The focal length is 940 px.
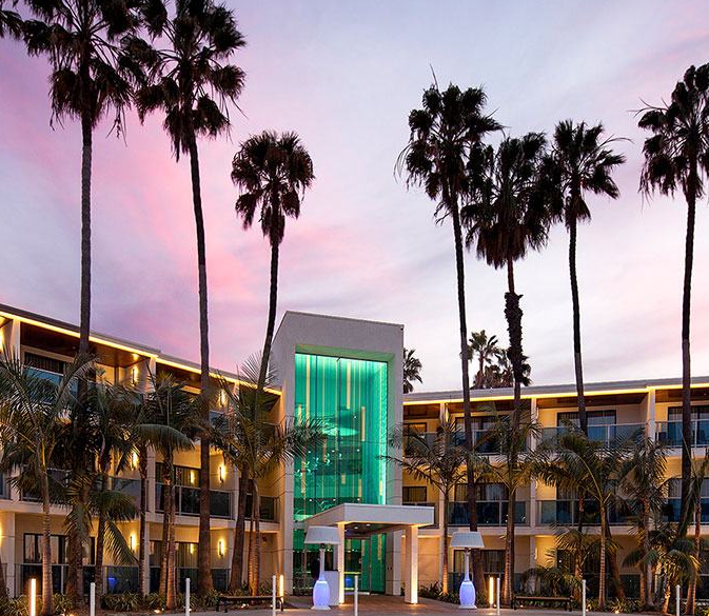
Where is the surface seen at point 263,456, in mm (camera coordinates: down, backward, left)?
(4988, -31568, 3046)

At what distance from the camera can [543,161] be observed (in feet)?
121

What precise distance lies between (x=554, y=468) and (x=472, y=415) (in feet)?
39.3

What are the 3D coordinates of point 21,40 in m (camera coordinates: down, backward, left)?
(-8.00, -27.74, 9.95)

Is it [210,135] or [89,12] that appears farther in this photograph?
[210,135]

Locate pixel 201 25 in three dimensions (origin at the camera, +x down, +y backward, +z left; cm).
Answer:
(-963, -3173, 521)

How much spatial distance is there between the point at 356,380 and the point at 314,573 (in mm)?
8101

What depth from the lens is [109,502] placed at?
959 inches

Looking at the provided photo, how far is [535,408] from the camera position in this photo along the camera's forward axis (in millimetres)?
41841

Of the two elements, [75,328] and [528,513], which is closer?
[75,328]

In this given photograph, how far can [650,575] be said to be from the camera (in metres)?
31.5

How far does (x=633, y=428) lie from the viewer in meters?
40.3

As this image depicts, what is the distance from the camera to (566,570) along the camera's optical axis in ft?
115

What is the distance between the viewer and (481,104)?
3667 cm

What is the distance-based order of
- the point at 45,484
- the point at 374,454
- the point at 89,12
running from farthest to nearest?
the point at 374,454 → the point at 89,12 → the point at 45,484

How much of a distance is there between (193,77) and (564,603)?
22.0m

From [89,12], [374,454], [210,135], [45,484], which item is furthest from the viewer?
[374,454]

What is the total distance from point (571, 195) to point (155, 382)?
17.9 m

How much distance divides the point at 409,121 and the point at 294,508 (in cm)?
1631

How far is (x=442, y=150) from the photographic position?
120 ft

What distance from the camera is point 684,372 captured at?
33975 mm

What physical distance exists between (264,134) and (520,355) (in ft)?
44.2

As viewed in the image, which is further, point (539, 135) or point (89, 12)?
point (539, 135)
